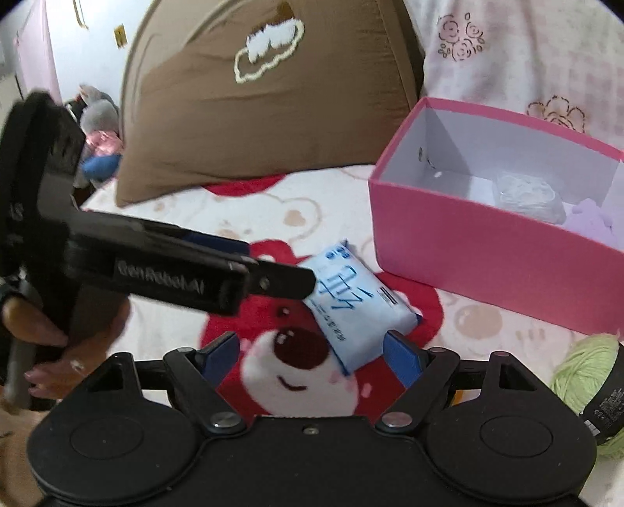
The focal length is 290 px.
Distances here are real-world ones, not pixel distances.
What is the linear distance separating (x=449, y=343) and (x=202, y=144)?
465mm

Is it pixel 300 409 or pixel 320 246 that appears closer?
pixel 300 409

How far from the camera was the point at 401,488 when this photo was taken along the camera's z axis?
0.04m

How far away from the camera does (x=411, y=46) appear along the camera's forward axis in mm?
321

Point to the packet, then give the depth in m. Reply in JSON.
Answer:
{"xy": [351, 308], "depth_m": 0.249}

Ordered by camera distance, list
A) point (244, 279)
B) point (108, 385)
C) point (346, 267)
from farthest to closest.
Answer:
1. point (346, 267)
2. point (244, 279)
3. point (108, 385)

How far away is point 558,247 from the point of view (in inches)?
5.77

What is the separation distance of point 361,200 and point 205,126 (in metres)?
0.30

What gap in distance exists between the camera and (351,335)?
0.773 feet

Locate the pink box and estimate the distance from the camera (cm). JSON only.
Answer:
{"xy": [488, 249], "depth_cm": 19.0}

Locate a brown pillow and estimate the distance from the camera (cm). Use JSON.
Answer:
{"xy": [254, 117], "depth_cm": 39.7}

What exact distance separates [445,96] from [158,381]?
1.395 ft

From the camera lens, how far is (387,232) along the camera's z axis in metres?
0.24

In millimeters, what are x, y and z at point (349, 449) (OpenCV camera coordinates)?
(8, 35, 49)

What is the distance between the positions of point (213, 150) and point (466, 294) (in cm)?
42.7

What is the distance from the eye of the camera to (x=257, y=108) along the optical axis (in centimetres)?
39.0

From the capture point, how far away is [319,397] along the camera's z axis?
22.0 cm

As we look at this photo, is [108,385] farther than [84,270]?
No

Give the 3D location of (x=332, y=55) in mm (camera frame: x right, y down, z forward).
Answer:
(31, -290, 319)

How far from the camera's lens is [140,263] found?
9.8cm
